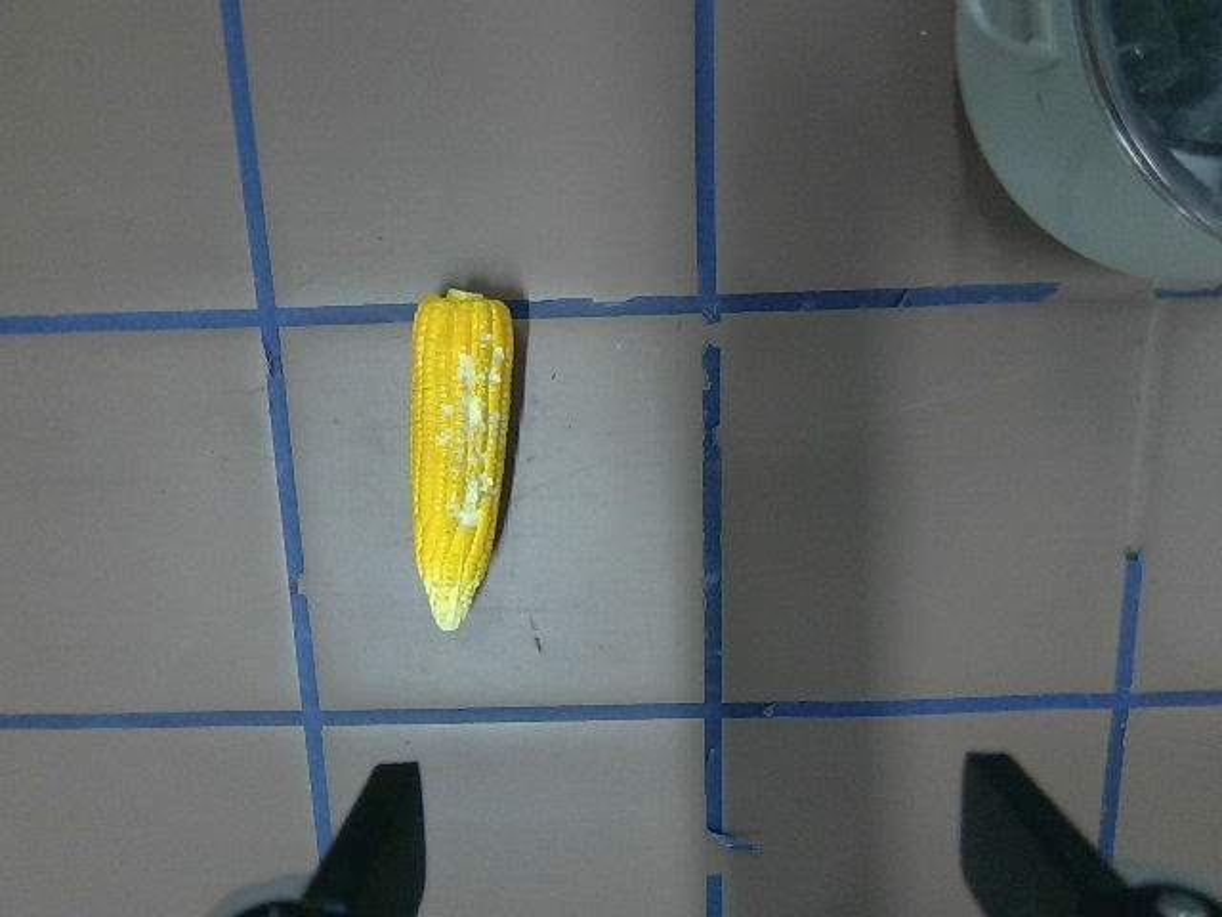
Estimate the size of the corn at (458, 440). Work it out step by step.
Actual size ≈ 17.4 cm
Edge pixels: (452, 629), (464, 293)
Apparent size = √((464 - 452)² + (629 - 293)²) = 336 px
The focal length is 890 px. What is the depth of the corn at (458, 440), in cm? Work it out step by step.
Depth = focal length · actual size / apparent size = 890 · 17.4 / 336 = 46.1 cm
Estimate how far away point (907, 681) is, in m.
0.52
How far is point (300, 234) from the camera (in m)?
0.46
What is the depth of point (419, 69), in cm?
44.3
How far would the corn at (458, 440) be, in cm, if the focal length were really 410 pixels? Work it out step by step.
Depth = focal length · actual size / apparent size = 410 · 17.4 / 336 = 21.2 cm
